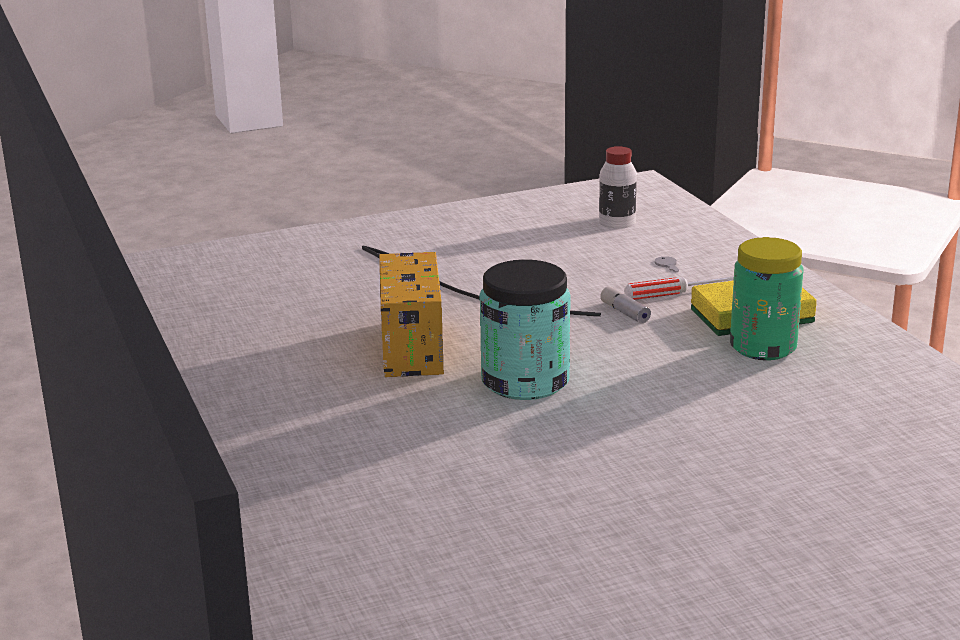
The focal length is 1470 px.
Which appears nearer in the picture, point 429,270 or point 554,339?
point 554,339

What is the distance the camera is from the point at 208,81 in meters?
5.296

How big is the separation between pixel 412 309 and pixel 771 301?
1.133 ft

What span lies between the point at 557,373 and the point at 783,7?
5.529 ft

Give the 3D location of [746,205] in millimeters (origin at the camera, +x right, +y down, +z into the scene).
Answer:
(509, -219, 2806)

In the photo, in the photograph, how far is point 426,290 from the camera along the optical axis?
142.2 centimetres

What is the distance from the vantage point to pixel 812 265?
2585mm

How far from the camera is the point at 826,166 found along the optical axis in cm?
437.1

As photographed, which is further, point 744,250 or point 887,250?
point 887,250

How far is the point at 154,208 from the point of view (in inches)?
163.51

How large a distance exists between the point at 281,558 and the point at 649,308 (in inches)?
22.30

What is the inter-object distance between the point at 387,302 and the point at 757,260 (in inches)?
14.00

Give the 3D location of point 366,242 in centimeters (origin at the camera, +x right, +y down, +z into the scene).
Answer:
(-13.5, -9.2, 174.6)

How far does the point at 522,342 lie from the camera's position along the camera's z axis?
1.350 metres

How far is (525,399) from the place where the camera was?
1.381 metres

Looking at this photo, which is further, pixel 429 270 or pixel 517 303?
pixel 429 270

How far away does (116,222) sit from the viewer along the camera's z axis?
13.318 ft
